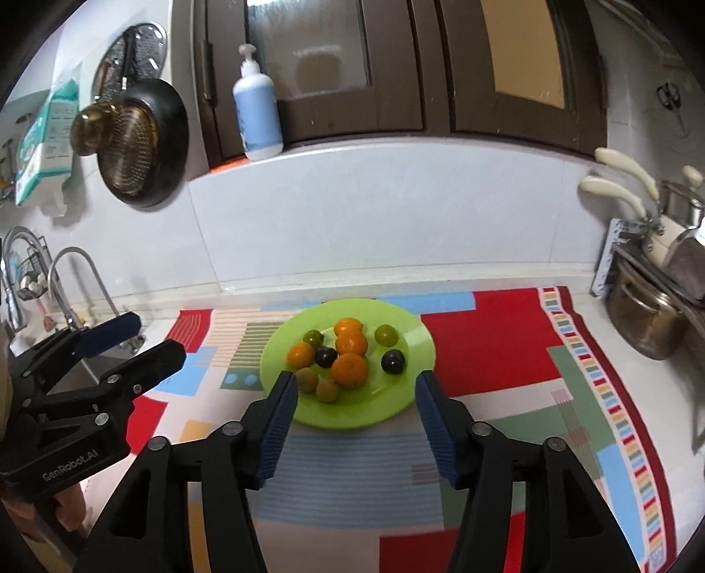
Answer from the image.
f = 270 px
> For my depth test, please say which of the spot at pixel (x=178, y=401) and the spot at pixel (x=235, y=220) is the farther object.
the spot at pixel (x=235, y=220)
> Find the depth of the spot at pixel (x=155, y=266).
418 mm
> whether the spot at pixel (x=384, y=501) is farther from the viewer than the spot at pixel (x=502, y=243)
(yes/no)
no
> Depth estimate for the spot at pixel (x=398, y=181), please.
334 mm
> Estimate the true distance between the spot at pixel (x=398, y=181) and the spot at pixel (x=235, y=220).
246 mm
